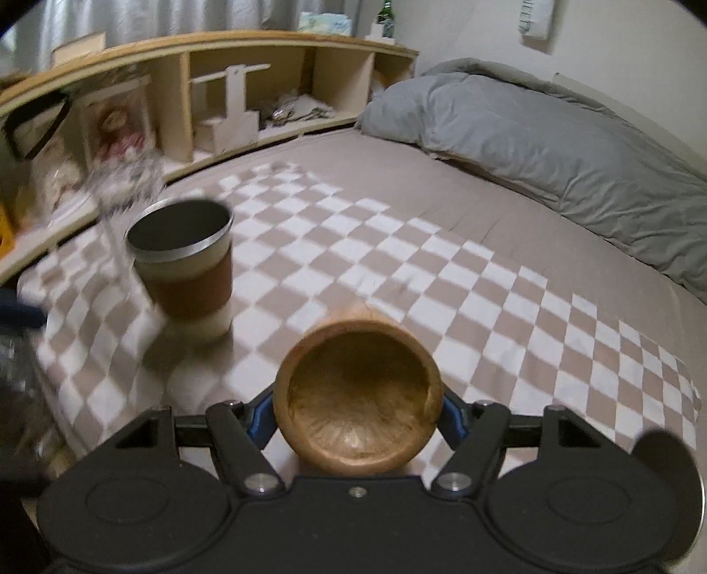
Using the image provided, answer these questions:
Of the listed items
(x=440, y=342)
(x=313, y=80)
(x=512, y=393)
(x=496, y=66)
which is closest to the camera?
(x=512, y=393)

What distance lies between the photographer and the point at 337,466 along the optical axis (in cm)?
11.1

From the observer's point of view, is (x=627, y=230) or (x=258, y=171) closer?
(x=258, y=171)

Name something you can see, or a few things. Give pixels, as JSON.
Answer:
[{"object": "wooden shelf", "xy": [221, 102]}]

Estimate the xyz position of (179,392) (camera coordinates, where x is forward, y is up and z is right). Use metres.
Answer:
(0.227, -0.068, -0.144)

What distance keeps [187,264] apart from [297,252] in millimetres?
181

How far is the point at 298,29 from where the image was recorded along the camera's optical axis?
0.754 metres

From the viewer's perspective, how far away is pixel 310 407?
12.4 centimetres

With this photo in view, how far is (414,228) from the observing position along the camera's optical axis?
1.395ft

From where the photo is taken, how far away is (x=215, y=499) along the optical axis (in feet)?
0.155

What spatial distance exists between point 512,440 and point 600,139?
1.084m

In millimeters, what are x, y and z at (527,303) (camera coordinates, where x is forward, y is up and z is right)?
(341, 3, 189)

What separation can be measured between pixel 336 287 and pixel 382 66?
4.148 feet

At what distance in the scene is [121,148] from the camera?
488 millimetres

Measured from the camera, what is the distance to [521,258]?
0.572m

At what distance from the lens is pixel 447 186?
0.761m

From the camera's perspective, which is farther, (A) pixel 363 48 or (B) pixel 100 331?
(A) pixel 363 48

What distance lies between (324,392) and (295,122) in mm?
958
